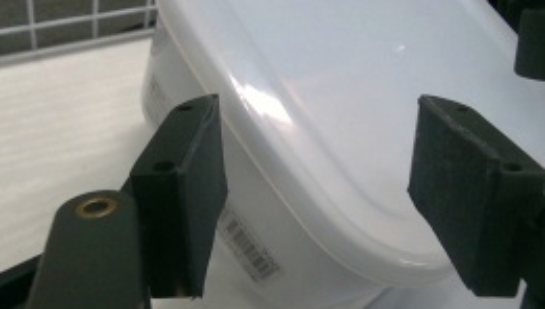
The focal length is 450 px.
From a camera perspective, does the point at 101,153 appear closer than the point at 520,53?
No

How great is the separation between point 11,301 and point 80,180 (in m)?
0.32

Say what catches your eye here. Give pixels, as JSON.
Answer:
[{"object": "white plastic tub", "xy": [337, 103]}, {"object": "barcode label", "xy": [249, 245]}]

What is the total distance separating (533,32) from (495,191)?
0.319 ft

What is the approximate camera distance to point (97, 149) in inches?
15.78

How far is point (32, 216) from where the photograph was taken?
0.35 m

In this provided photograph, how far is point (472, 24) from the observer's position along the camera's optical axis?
31.5cm

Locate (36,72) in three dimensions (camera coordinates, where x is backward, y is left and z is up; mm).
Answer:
(-436, 224, 79)

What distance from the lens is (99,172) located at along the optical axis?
387 mm

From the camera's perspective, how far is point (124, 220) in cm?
7.6

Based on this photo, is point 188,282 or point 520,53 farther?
point 520,53

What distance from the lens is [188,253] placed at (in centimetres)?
8.7

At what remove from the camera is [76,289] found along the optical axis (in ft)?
0.21

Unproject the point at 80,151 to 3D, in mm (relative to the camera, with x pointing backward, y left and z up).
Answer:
(-395, 165, 3)

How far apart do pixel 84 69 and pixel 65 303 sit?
0.44 meters

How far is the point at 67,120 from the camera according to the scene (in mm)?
413

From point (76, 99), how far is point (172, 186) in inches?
15.28
